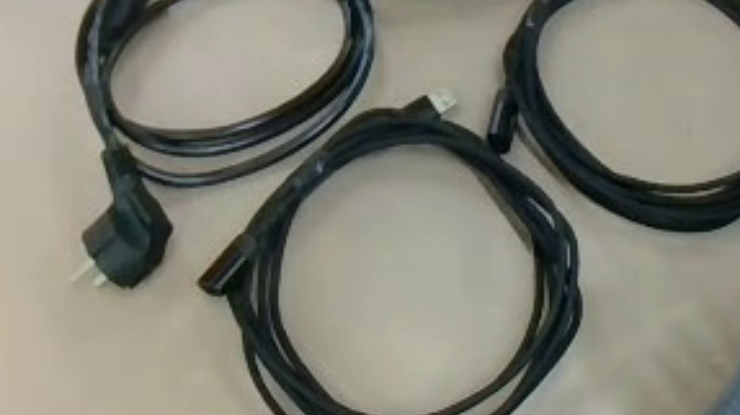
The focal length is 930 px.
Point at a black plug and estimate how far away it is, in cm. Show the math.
Pixel: (127, 241)
Edge pixels: (114, 285), (141, 177)
Span in the image = sqrt((141 - 114)**2 + (285 - 177)**2) = 111 px
True span ~ 5.3 cm
Distance = focal length * true span / span in the image = 930 * 5.3 / 111 = 44.4 cm
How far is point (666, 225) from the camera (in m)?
0.452
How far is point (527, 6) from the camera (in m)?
0.515
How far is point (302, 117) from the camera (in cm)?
47.5
